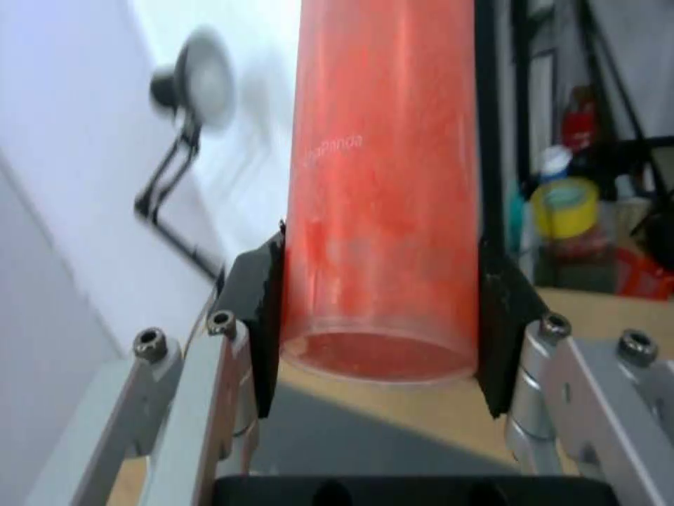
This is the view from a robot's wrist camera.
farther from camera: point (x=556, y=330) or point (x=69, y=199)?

Point (x=69, y=199).

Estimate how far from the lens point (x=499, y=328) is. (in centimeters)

9.3 cm.

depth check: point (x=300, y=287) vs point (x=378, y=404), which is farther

Point (x=378, y=404).

